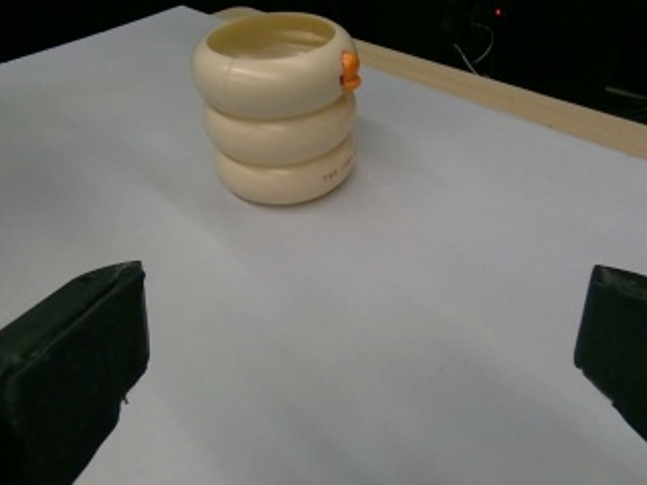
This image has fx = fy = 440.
1. Need the farther of the surface at [29, 128] and the surface at [611, 421] from the camera.
The surface at [29, 128].
2. Can you estimate how far the surface at [94, 186] is from the surface at [528, 180]? Roughly is fine.
320 mm.
3. Depth to the surface at [316, 389], please. Roughly is fine.
206 mm.
